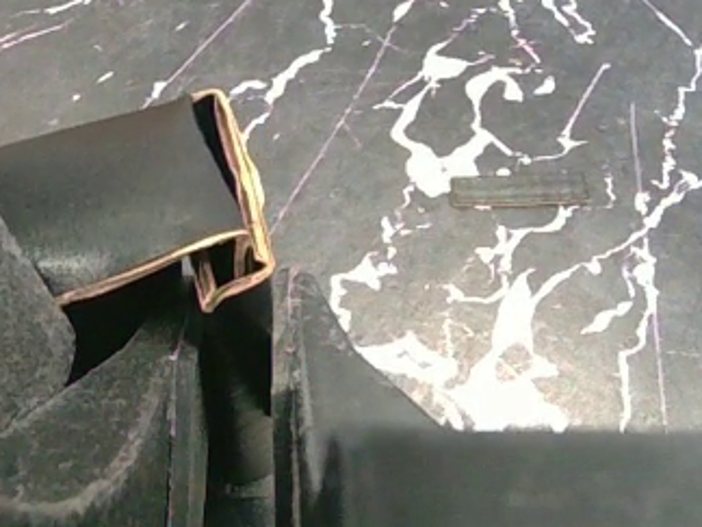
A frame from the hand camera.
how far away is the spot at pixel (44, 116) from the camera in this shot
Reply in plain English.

That's 20.1 centimeters.

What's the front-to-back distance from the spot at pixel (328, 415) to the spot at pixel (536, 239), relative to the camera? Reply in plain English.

About 11.1 centimeters.

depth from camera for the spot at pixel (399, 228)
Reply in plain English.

I'd estimate 19.7 centimeters.

